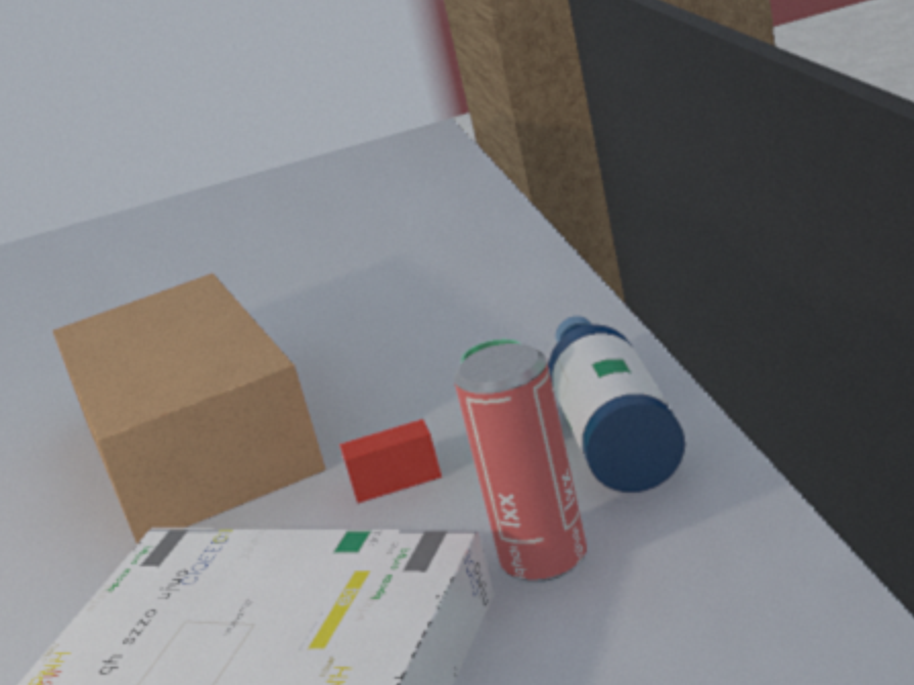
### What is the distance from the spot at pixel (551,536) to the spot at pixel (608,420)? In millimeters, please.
93

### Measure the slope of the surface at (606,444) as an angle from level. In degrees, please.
90

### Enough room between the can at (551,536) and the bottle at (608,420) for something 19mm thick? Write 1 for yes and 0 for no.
1

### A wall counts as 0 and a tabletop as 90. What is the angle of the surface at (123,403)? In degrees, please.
90

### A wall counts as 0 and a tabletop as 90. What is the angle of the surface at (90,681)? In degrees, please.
88

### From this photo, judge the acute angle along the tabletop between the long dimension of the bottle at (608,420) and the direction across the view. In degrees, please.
83

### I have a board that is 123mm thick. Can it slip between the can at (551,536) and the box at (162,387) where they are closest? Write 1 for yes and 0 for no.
1

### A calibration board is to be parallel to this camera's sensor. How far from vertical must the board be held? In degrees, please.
24

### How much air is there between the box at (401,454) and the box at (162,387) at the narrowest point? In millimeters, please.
37

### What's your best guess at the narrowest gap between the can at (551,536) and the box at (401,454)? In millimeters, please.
105

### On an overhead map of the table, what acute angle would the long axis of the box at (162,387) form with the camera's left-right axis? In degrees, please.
66

